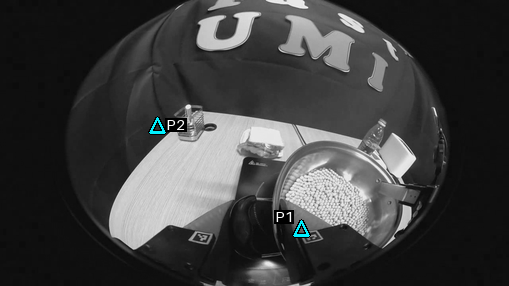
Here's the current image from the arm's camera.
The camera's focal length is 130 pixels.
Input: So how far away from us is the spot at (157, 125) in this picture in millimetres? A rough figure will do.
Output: 569 millimetres
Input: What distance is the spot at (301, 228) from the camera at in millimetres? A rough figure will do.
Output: 75 millimetres
